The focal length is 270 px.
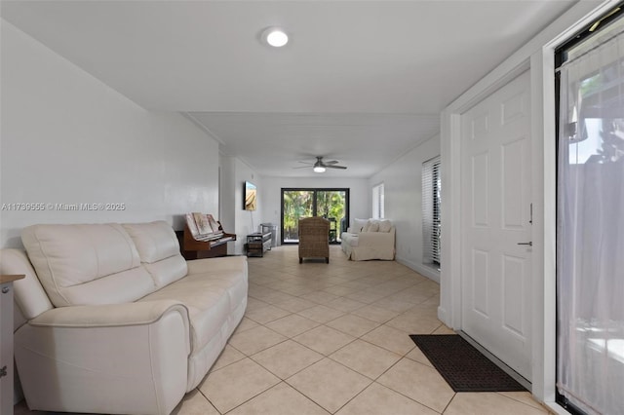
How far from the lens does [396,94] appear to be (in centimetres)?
244

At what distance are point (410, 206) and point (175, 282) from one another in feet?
14.9

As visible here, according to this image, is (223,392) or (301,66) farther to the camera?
(301,66)

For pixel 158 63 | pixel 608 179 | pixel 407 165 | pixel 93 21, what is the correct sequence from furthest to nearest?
pixel 407 165 → pixel 158 63 → pixel 93 21 → pixel 608 179

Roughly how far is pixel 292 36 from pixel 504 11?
1160 mm

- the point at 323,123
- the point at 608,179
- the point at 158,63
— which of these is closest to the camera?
the point at 608,179

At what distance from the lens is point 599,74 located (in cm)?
130

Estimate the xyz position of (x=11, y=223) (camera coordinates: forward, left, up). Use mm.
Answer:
(1571, 1763, -94)

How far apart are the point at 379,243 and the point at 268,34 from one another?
17.5 ft

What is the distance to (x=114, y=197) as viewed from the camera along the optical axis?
237cm

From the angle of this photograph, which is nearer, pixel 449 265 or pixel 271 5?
pixel 271 5

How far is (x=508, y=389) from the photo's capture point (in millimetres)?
1682

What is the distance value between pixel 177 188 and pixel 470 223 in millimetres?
3356

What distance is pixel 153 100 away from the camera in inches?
102

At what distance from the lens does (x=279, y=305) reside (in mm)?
3201

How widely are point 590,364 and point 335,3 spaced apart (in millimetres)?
2219

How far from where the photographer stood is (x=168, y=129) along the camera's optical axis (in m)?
3.24

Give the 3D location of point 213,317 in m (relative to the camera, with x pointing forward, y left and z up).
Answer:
(1.80, 0.66, -0.74)

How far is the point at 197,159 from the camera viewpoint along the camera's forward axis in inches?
160

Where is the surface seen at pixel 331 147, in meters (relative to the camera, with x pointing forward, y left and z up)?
(5.33, -0.40, 1.19)

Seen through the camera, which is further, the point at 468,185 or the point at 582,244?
the point at 468,185

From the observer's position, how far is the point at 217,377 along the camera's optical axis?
178cm

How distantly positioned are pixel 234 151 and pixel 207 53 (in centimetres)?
400
